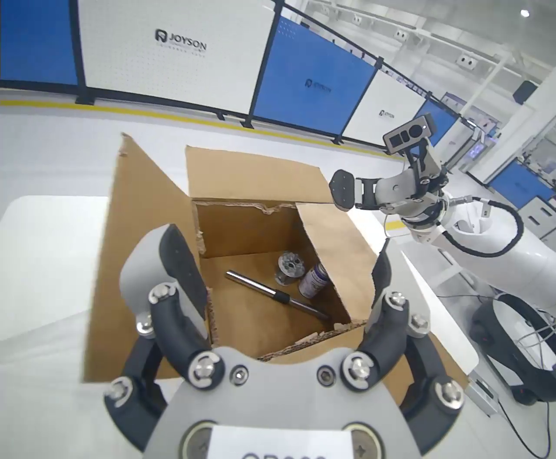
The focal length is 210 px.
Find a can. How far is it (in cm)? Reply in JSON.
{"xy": [315, 279], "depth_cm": 39.9}
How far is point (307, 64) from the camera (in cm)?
214.0
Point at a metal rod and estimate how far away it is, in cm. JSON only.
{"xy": [279, 295], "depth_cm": 41.5}
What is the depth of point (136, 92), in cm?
176.2
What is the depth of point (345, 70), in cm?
234.5
